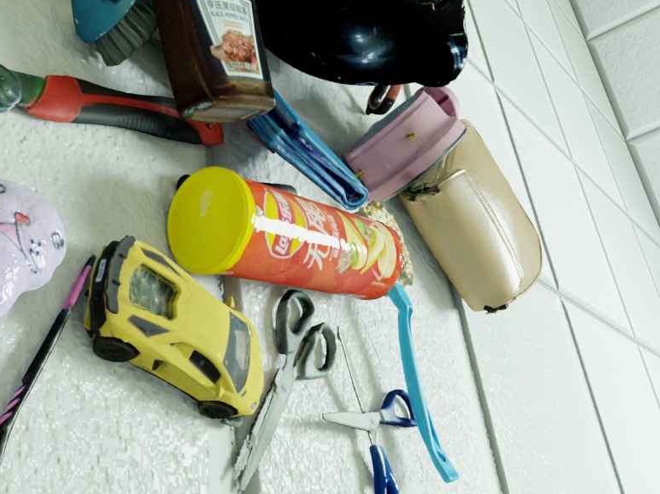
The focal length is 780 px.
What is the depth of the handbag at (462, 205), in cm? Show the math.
Edges: (436, 162), (517, 298)
Real span parallel to the image plane ≈ 17.5 cm
Span in the image = sqrt((517 - 436)^2 + (298 - 162)^2) = 158 px
Depth = focal length * real span / span in the image = 780 * 17.5 / 158 = 86.4 cm
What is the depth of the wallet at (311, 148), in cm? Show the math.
Edges: (264, 114), (356, 210)
Real span parallel to the image plane ≈ 10.6 cm
Span in the image = sqrt((356 - 264)^2 + (210 - 114)^2) = 133 px
Depth = focal length * real span / span in the image = 780 * 10.6 / 133 = 62.2 cm
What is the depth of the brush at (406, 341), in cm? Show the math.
Edges: (374, 201), (451, 482)
Real span parallel to the image plane ≈ 25.4 cm
Span in the image = sqrt((451 - 374)^2 + (482 - 201)^2) = 291 px
Depth = focal length * real span / span in the image = 780 * 25.4 / 291 = 68.1 cm
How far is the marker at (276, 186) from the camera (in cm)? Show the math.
Edges: (174, 185), (294, 187)
Real span parallel to the image plane ≈ 9.2 cm
Span in the image = sqrt((294 - 174)^2 + (187 - 185)^2) = 120 px
Depth = focal length * real span / span in the image = 780 * 9.2 / 120 = 59.8 cm
